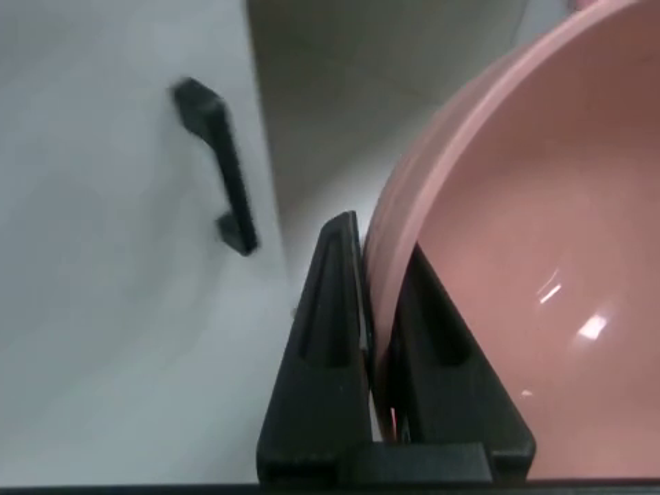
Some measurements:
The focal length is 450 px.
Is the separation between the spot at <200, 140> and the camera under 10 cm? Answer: Nope
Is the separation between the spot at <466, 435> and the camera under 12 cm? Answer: Yep
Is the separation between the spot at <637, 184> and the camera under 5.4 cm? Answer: Nope
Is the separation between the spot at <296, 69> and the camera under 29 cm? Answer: Nope
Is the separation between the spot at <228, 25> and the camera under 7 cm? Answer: Nope
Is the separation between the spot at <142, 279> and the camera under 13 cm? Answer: Nope
